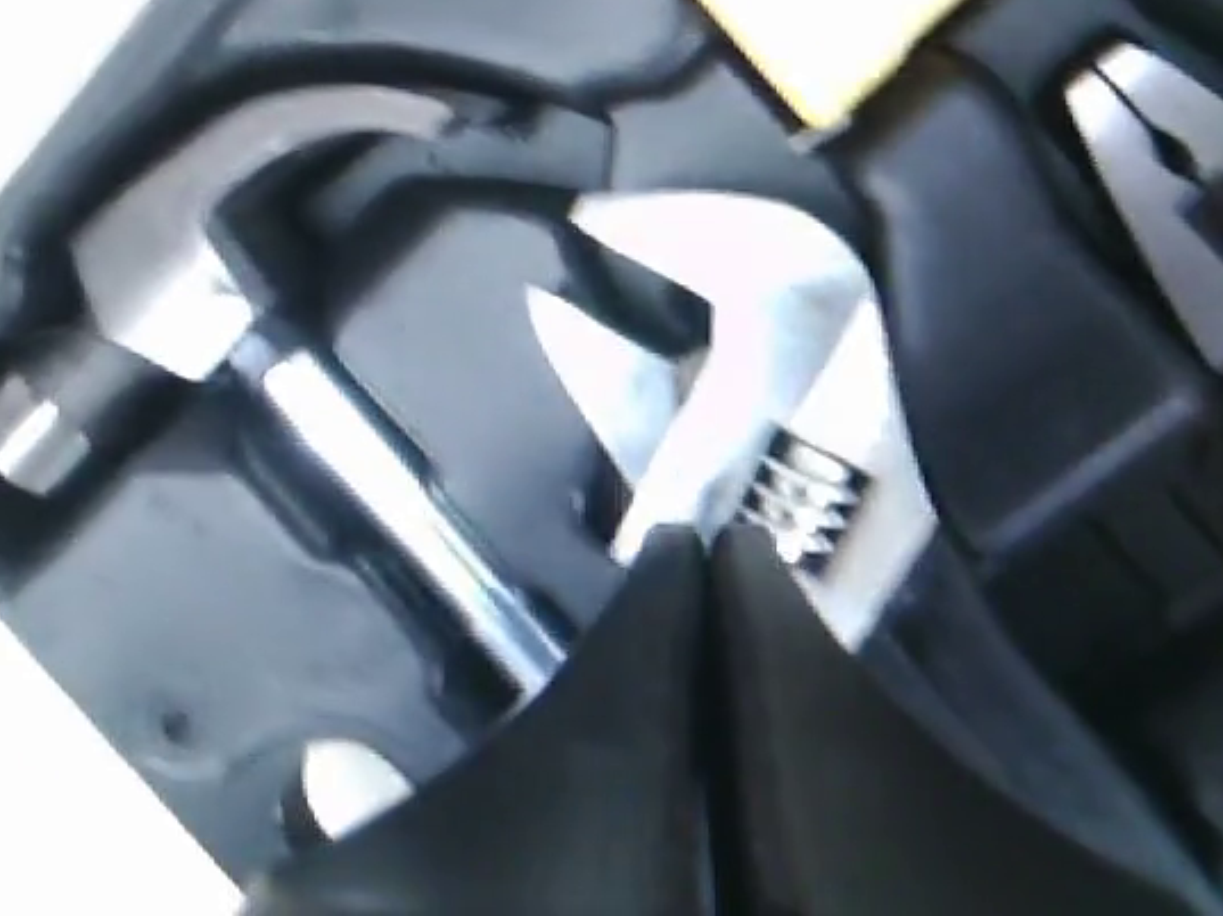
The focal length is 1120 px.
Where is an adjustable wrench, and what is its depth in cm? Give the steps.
Location: (782, 438)
Opposite edges: (610, 452), (893, 375)
Apparent span = √((893 − 610)² + (452 − 375)²) = 293 px
Actual span ≈ 3.9 cm
Depth = focal length × actual span ÷ apparent span = 1120 × 3.9 ÷ 293 = 14.9 cm
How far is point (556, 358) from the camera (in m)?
0.150
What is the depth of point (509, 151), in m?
0.153
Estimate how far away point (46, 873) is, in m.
0.219
